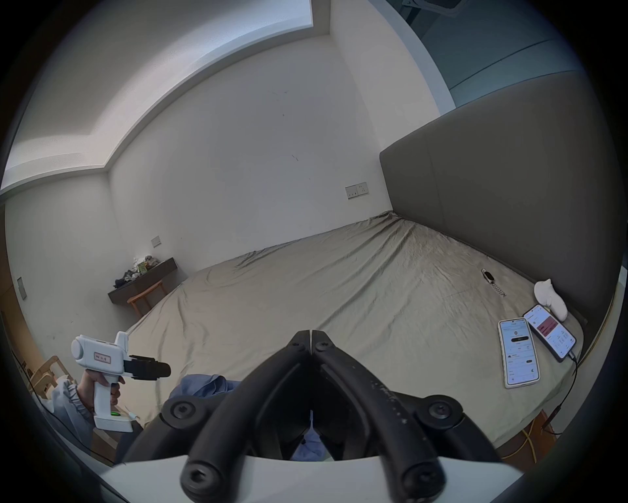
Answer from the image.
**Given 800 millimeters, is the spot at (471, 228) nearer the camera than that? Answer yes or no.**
Yes.

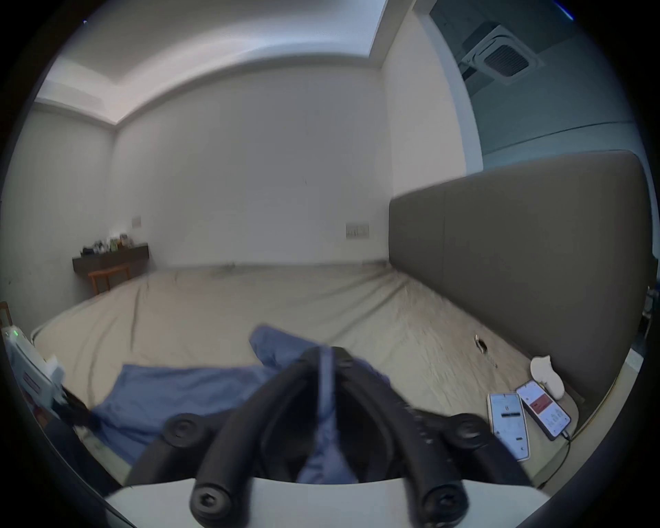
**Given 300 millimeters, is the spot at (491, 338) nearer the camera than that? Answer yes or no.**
No.

